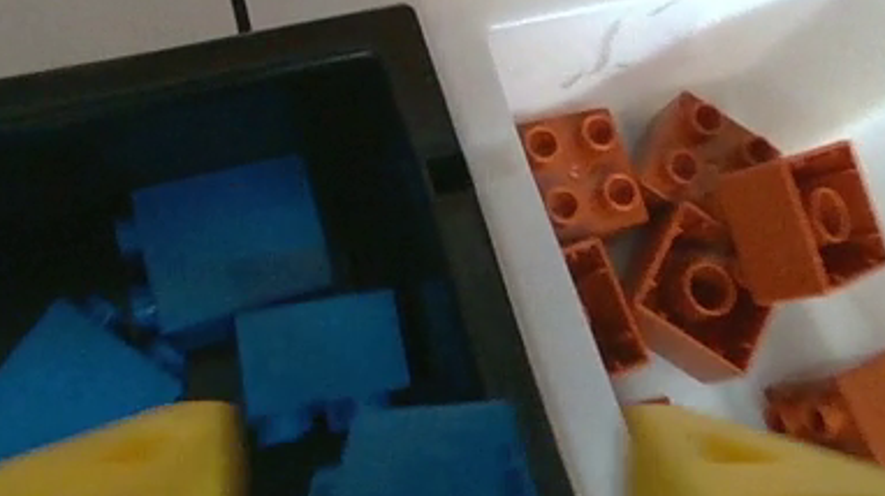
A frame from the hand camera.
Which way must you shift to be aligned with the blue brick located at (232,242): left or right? left
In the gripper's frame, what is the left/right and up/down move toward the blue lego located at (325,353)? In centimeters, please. 1.8cm left, 4.7cm down
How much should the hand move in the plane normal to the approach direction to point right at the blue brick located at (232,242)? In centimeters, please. 4.0cm left, 3.9cm down
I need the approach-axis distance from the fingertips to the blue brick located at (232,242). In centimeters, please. around 9.4cm
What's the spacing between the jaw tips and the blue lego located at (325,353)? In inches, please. around 3.4in
